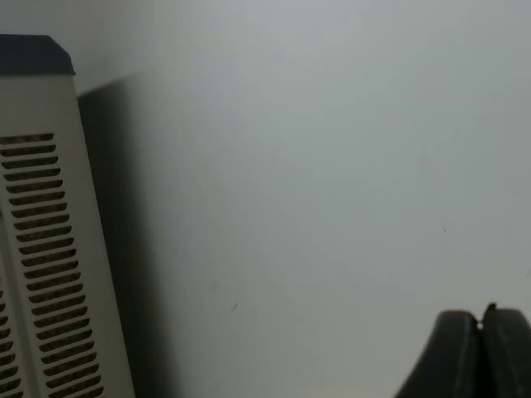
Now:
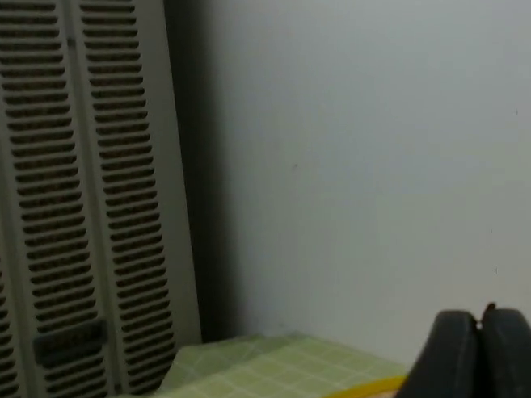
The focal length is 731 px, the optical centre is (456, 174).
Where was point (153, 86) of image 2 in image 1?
[83, 245]
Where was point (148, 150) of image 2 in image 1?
[84, 311]
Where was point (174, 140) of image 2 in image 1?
[111, 294]
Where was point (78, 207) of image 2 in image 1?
[15, 380]
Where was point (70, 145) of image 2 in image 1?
[3, 319]
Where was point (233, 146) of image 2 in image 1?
[172, 293]
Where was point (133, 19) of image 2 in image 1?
[59, 181]
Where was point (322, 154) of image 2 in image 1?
[264, 291]
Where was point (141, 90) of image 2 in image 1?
[73, 251]
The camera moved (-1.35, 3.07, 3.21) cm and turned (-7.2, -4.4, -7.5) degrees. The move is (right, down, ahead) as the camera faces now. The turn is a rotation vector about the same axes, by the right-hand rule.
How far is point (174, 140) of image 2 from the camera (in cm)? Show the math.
Match in image 1: (111, 294)
Lens distortion: small
Corrected for the turn = (111, 294) rotated by (7.2, 4.4, 7.5) degrees = (174, 159)
Disparity in y = 159 − 140 = 19 px
Pixels from centre = 159 − 174 = -15 px
Depth = (focal length × move down − pixels from centre × move ahead) ÷ disparity = (731 × 3.07 − (-15) × 3.21) ÷ 19 = (2244.17 − (-48.15)) ÷ 19 = 2292.32 ÷ 19 = 120.6 cm
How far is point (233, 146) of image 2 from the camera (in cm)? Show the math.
Match in image 1: (172, 293)
Lens distortion: small
Corrected for the turn = (172, 293) rotated by (7.2, 4.4, 7.5) degrees = (230, 165)
Disparity in y = 165 − 146 = 19 px
Pixels from centre = 165 − 174 = -9 px
Depth = (focal length × move down − pixels from centre × move ahead) ÷ disparity = (731 × 3.07 − (-9) × 3.21) ÷ 19 = (2244.17 − (-28.89)) ÷ 19 = 2273.06 ÷ 19 = 119.6 cm
